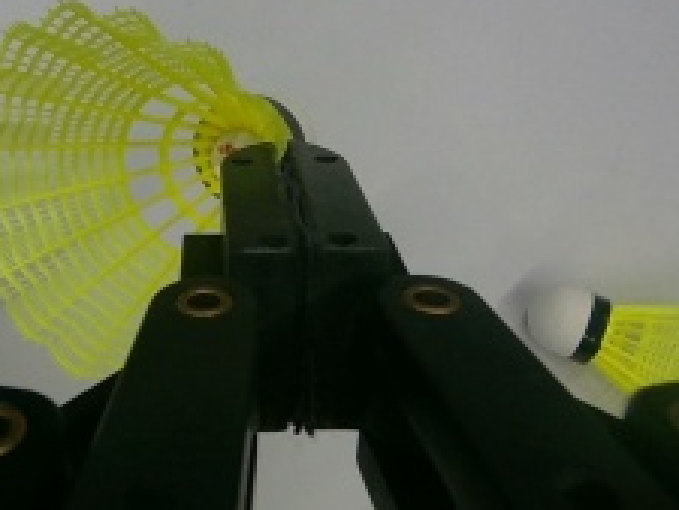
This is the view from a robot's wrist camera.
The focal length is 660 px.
* **farther of pixel (599, 164) and pixel (267, 505):** pixel (599, 164)
* **pixel (568, 221) distance from viewpoint:** 0.291 m
* **pixel (236, 330) to pixel (568, 221) dist:** 0.243 m
* **viewer distance to pixel (236, 330):** 0.074 m
* **straight-line distance pixel (378, 16) to pixel (285, 390):** 0.234 m
* **camera-nearest of pixel (270, 436) and pixel (285, 390):** pixel (285, 390)
